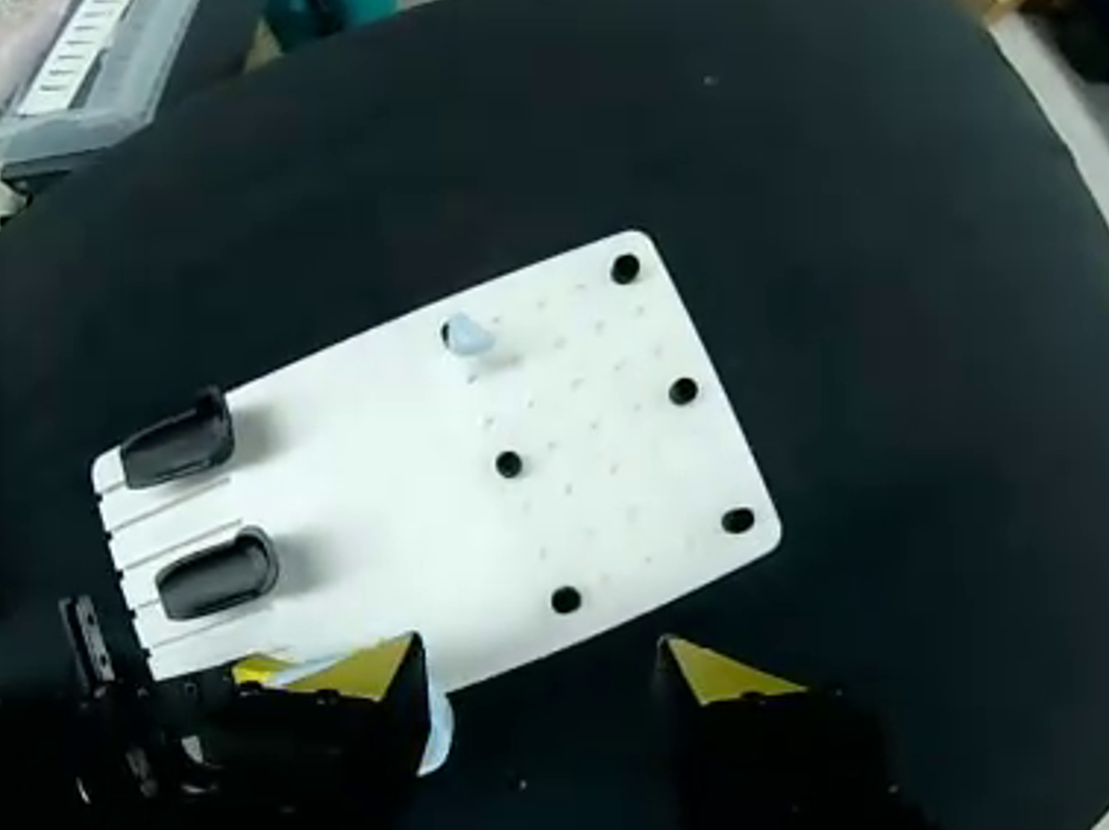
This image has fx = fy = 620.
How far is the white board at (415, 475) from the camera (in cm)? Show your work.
Actual size ≈ 15.8 cm
Edges: (357, 338), (499, 673)
Size in the image = √((499 - 357)² + (673 - 338)²) = 364 px
Distance = focal length × actual size / size in the image = 620 × 15.8 / 364 = 26.9 cm
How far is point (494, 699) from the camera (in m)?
0.248
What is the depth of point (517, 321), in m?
0.270
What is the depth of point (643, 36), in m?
0.314
